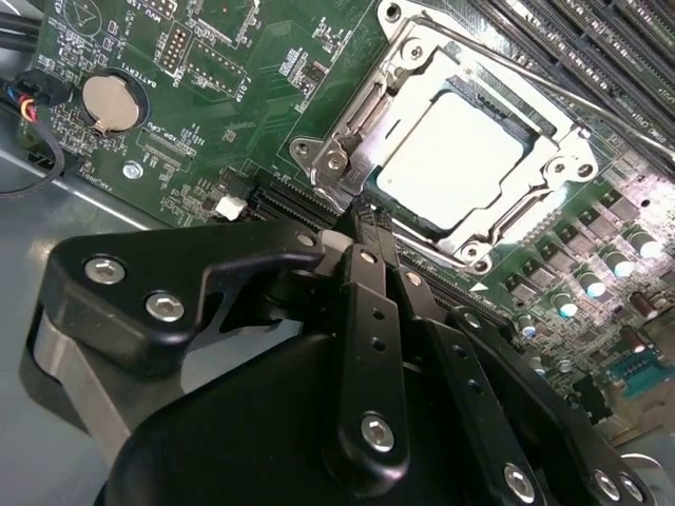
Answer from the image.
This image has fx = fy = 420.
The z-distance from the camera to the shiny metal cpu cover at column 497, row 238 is 17 centimetres.
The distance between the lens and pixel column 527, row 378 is 10 centimetres.
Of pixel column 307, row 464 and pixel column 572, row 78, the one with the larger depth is pixel column 572, row 78.
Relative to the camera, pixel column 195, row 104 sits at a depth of 15 centimetres.
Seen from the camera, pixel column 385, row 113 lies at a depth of 14 centimetres.
